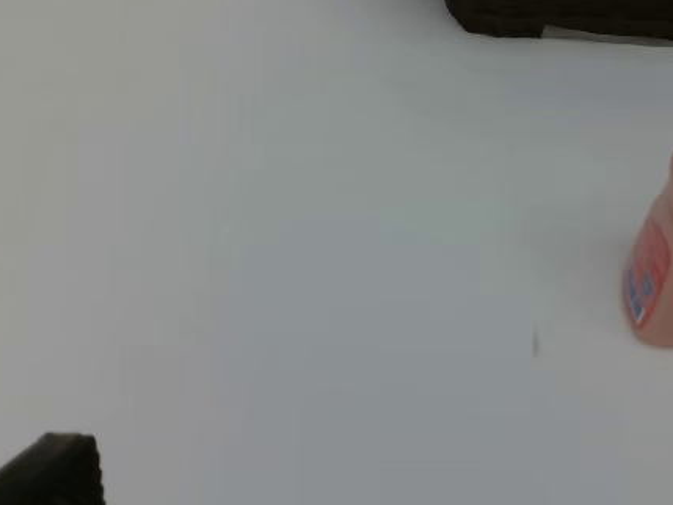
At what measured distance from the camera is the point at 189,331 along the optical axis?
419 mm

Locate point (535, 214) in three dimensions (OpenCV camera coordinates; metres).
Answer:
(0.096, -0.018, 0.452)

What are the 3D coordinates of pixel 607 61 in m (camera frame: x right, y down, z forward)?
(0.149, -0.104, 0.513)

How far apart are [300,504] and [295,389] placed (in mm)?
49

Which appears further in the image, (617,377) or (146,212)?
(146,212)

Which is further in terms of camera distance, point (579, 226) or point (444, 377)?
point (579, 226)

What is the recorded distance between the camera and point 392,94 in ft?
1.651

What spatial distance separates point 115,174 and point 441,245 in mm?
163

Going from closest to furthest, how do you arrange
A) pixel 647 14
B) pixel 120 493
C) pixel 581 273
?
pixel 120 493 → pixel 581 273 → pixel 647 14

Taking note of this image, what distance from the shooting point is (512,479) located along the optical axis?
1.230 feet

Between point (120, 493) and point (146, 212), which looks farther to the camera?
point (146, 212)

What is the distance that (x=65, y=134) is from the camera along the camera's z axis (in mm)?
487

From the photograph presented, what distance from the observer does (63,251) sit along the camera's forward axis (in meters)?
0.445

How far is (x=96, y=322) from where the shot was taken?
0.423m

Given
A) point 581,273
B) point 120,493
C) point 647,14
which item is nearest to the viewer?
point 120,493

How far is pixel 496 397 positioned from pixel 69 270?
0.651 ft

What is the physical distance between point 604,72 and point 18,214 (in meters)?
0.309

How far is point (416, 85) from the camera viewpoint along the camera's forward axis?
1.663 ft

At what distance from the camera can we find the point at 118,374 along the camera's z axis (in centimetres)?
40.7

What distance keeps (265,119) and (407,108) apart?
0.074m

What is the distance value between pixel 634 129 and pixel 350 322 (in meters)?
0.186

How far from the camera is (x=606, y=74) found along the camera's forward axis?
1.668 feet

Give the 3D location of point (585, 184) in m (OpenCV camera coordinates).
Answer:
(0.123, -0.034, 0.463)
